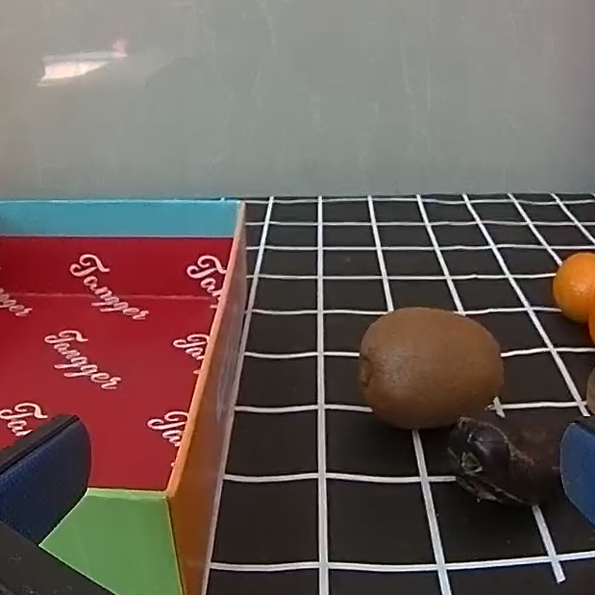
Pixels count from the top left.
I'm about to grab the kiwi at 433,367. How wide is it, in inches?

about 2.3 inches

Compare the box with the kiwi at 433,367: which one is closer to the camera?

the kiwi

